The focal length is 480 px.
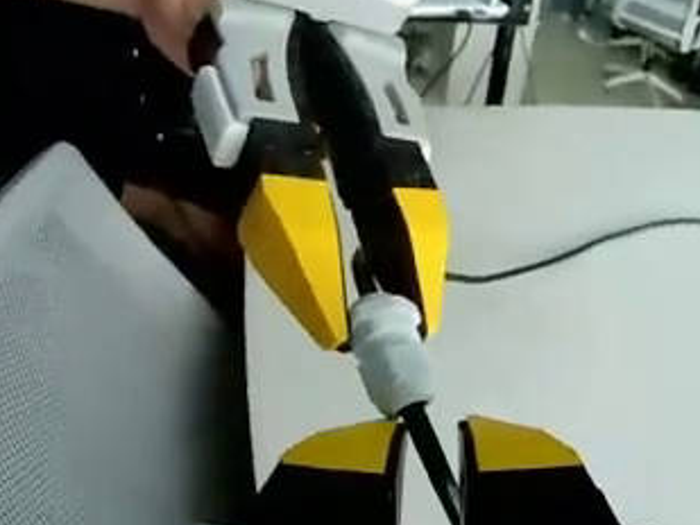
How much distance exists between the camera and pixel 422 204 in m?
0.156

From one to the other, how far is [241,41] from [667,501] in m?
0.370

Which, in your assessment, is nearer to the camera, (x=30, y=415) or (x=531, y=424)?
(x=30, y=415)

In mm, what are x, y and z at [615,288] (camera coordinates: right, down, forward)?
(243, 31, 398)

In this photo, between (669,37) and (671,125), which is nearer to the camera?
(671,125)

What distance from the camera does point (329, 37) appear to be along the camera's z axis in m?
0.173

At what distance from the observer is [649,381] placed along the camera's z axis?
0.325 m

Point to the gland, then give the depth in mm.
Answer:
[381, 347], 124 mm

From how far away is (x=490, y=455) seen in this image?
0.090m

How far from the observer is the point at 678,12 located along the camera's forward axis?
6.289ft

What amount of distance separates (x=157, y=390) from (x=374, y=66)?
273 millimetres

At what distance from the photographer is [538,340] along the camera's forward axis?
1.184 feet

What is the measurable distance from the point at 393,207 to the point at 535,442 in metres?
0.087

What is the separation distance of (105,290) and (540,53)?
337.1cm

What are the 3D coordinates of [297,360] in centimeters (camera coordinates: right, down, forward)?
(-3.9, 7.3, 34.9)

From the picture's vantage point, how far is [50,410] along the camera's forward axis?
0.236 m

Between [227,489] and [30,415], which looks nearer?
[30,415]

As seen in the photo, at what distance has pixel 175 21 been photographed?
7.45 inches

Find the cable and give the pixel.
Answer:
(449,498)
